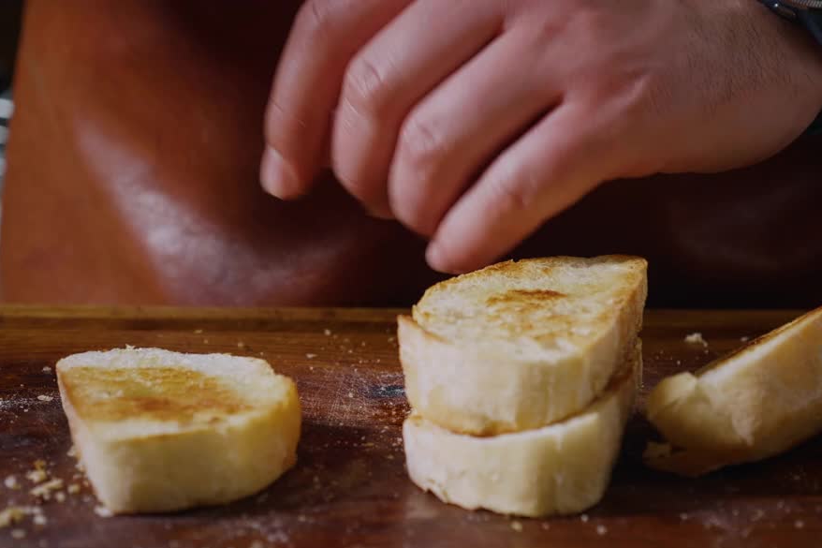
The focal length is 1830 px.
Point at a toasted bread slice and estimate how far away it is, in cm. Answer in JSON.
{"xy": [179, 426], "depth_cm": 52.2}
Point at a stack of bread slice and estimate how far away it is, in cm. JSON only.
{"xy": [523, 383], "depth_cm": 51.4}
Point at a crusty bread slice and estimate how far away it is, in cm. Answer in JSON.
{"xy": [775, 389], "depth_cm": 53.8}
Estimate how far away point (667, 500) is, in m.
0.526
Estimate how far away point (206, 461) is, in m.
0.517
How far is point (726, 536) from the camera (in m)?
0.506
